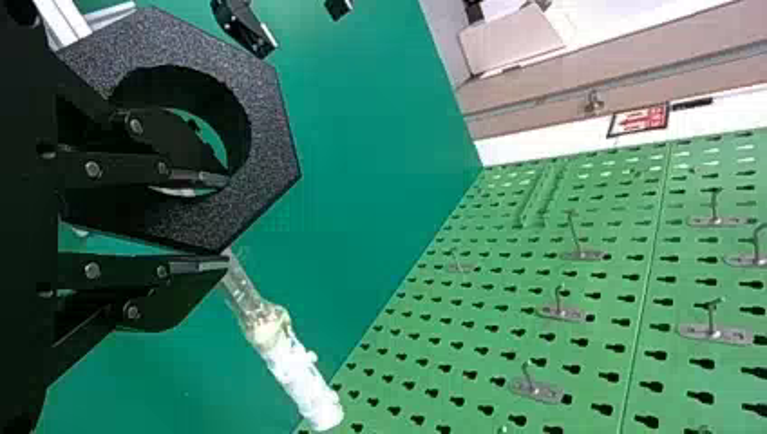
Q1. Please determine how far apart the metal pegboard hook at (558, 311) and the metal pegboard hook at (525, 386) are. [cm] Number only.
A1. 15.0

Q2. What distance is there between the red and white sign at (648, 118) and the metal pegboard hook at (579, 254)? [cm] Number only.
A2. 83.0

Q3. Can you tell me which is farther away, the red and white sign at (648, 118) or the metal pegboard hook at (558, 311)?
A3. red and white sign

